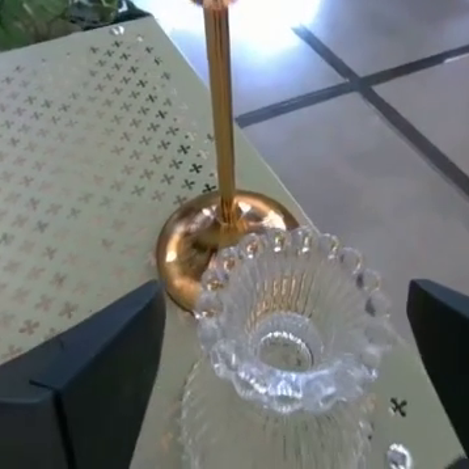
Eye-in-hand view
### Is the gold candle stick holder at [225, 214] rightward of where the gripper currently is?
No

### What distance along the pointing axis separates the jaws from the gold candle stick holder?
6.4cm

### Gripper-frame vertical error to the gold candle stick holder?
Up: 0.4cm

